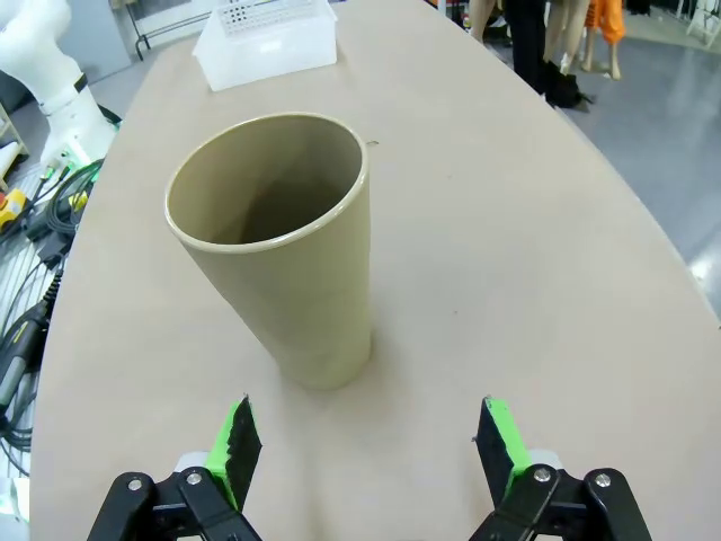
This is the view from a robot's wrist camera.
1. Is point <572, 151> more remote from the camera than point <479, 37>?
no
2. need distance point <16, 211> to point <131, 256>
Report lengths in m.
Roughly 0.560 meters.
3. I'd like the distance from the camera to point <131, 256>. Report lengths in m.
I'd estimate 0.357 meters.
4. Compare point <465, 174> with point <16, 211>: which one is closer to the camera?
Point <465, 174> is the nearer one.
